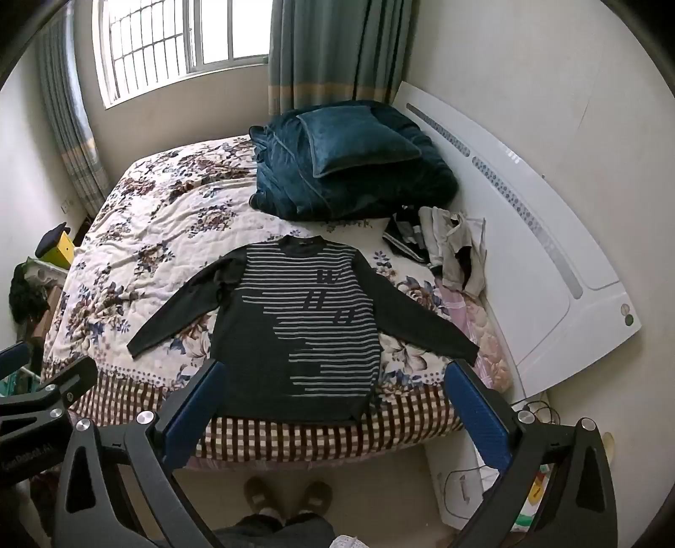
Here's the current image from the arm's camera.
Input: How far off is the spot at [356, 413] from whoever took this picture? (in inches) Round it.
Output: Around 25 in.
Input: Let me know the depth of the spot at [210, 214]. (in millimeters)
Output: Around 1049 mm.
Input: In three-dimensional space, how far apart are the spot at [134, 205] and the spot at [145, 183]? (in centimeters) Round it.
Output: Around 23 cm.
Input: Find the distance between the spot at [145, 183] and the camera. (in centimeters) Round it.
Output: Around 119 cm.
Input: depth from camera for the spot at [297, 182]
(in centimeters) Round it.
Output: Around 100 cm.
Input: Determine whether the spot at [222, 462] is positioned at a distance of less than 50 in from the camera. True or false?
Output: True.
